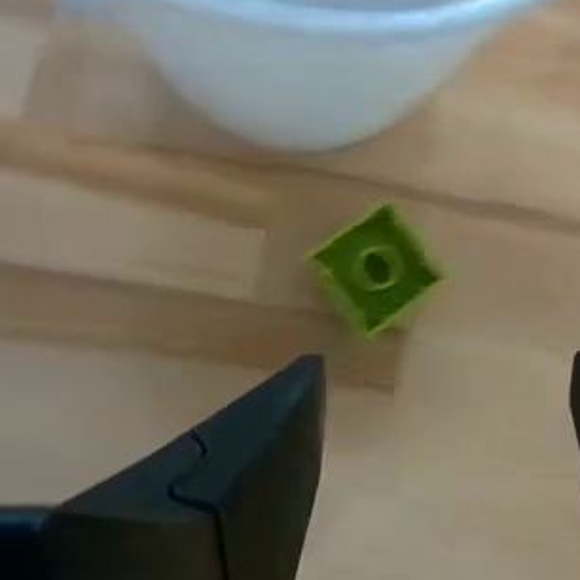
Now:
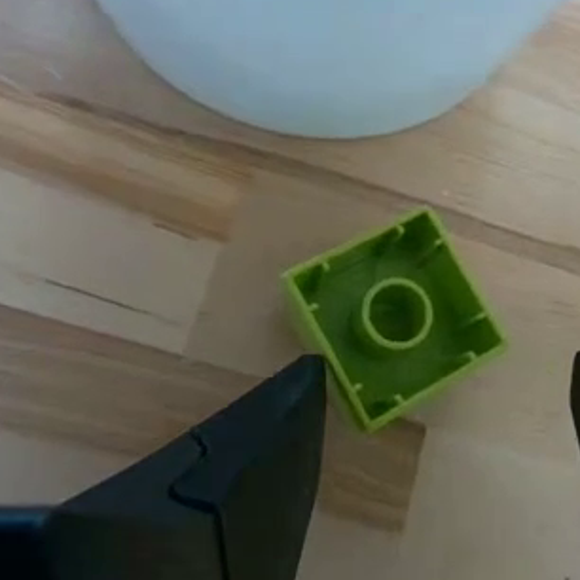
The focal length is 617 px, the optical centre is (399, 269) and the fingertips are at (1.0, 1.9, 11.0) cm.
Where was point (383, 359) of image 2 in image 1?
[374, 293]
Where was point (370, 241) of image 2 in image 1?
[356, 226]
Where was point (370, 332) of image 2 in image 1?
[363, 280]
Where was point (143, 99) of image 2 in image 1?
[200, 139]
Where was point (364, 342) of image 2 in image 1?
[361, 287]
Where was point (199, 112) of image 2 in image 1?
[239, 144]
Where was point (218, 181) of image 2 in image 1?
[256, 188]
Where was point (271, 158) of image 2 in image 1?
[289, 168]
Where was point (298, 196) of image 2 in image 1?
[309, 192]
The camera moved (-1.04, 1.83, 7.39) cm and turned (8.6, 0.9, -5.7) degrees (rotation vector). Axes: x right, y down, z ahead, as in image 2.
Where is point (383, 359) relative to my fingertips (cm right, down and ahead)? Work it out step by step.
Same point in image 1: (374, 293)
Lens distortion: small
Without the rotation = (374, 293) rotated by (-8.6, -0.9, 5.7) degrees = (357, 384)
Parallax in x = 357 - 383 = -26 px
Pixels from centre = 357 - 399 = -42 px
Depth = (focal length * move right - pixels from centre * move ahead) / parallax = (617 * (-1.04) - (-42) * 7.39) / (-26) = (-641.68 - (-310.38)) / (-26) = -331.3 / (-26) = 12.7 cm
Right of the camera = (x - centre x) * depth / focal length = (383 - 399) * 12.7 / 617 = -0.3 cm
Down from the camera = (y - centre y) * depth / focal length = (359 - 269) * 12.7 / 617 = 1.9 cm
Offset = (right, down, depth) - fingertips = (-0.3, 1.9, 12.7) - (1.0, 1.9, 11.0) = (-1.3, 0.0, 1.7) cm
Between the fingers? no
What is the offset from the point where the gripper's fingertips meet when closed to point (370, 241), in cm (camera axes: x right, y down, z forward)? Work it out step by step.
Same point in image 1: (356, 226)
Lens distortion: small
Without the rotation = (356, 226) rotated by (-8.6, -0.9, 5.7) degrees = (346, 314)
Parallax in y = 314 - 241 = 73 px
Pixels from centre = 314 - 269 = 45 px
Depth = (focal length * move down - pixels from centre * move ahead) / parallax = (617 * 1.83 - 45 * 7.39) / 73 = (1129.11 - 332.55) / 73 = 796.56 / 73 = 10.9 cm
Right of the camera = (x - centre x) * depth / focal length = (370 - 399) * 10.9 / 617 = -0.5 cm
Down from the camera = (y - centre y) * depth / focal length = (241 - 269) * 10.9 / 617 = -0.5 cm
Offset = (right, down, depth) - fingertips = (-0.5, -0.5, 10.9) - (1.0, 1.9, 11.0) = (-1.5, -2.4, -0.1) cm
Between the fingers? no
